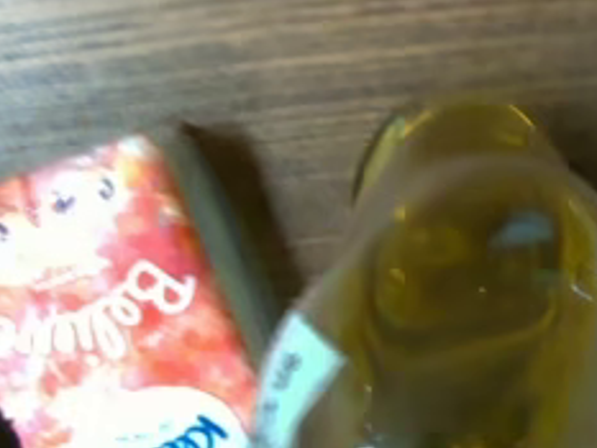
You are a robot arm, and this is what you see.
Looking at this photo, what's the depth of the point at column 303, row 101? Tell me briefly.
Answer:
Its depth is about 19.1 cm.
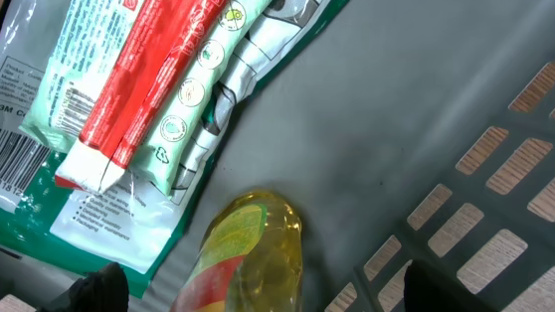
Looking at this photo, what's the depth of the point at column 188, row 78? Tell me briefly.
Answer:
Its depth is about 14.2 cm.
